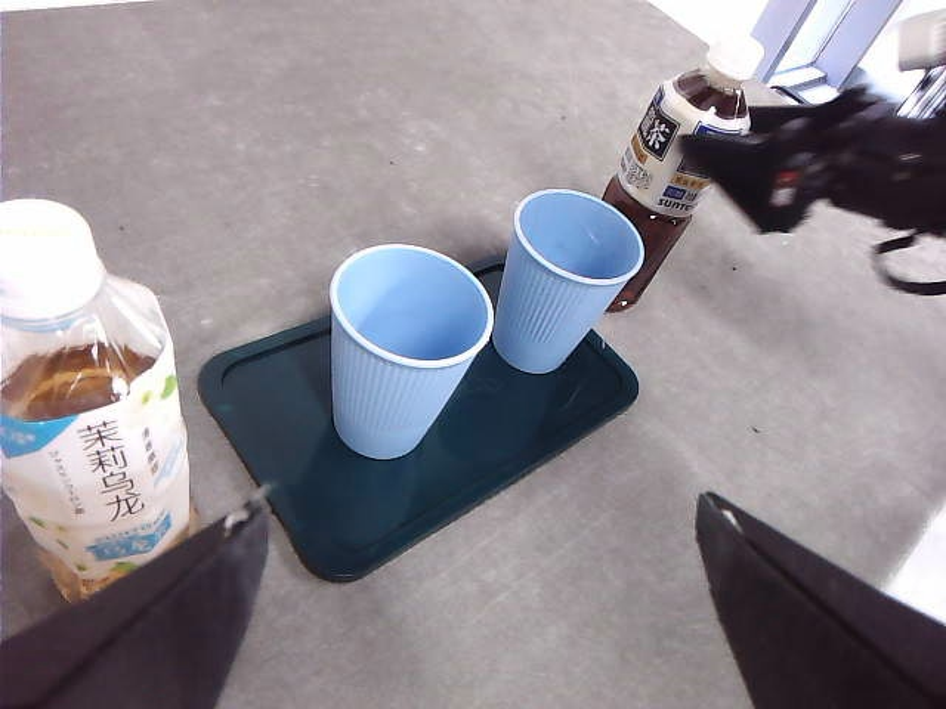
How far forward, along the gripper's axis, is the white cap @ [50, 266] from the tips of the jaws (centimetres)?
roughly 6.9 centimetres
Measured only along the gripper's pointing direction, how far away from the fingertips is the bottle @ [655, 188] (centimetres)?
roughly 36.3 centimetres
Gripper needs to face the bottle @ [655, 188]. What's the shift across and up/down (centimetres)?
right: 11.5 centimetres; up: 1.8 centimetres
